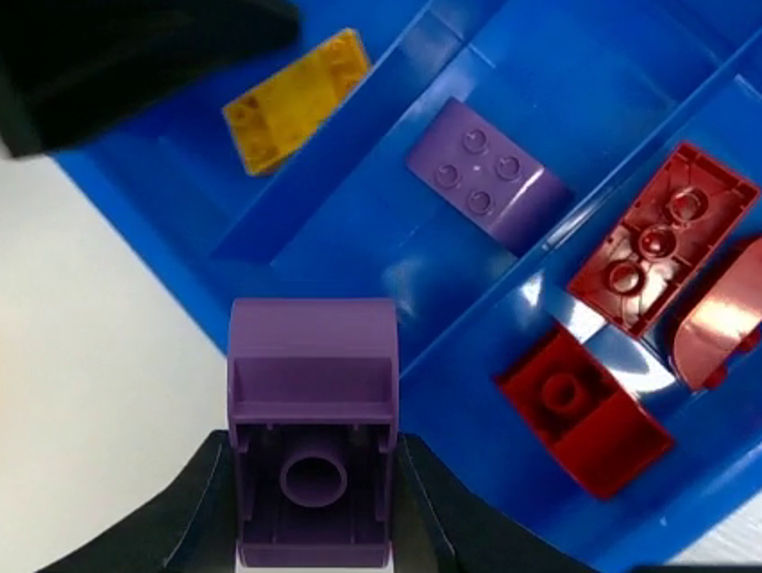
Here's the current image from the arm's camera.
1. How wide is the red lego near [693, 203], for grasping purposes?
About 3.0 centimeters across.
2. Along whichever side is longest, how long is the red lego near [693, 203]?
I'd guess 6.1 centimeters.
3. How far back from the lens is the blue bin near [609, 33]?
It's about 26.1 centimeters away.
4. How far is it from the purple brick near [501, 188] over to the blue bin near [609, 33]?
7.1 centimeters or so.
